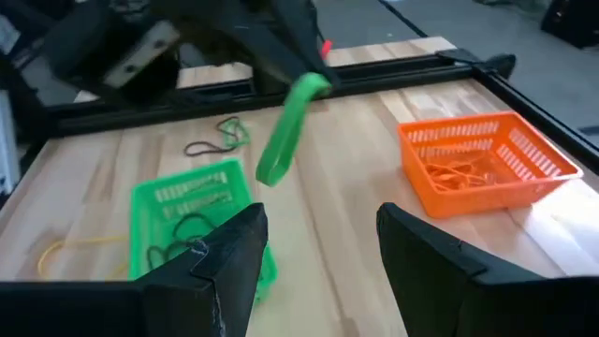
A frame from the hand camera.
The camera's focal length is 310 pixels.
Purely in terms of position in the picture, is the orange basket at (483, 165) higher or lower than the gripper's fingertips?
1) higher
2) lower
1) higher

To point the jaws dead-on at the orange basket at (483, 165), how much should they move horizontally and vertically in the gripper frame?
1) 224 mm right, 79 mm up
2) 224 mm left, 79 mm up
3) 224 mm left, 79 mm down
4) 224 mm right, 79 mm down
4) 224 mm right, 79 mm down

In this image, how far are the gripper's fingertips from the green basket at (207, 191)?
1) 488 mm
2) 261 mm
2) 261 mm

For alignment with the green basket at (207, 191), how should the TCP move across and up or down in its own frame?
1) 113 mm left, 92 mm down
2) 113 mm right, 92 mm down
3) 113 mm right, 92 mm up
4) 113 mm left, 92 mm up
1) 113 mm left, 92 mm down

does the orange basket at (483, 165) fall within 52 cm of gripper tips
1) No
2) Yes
2) Yes

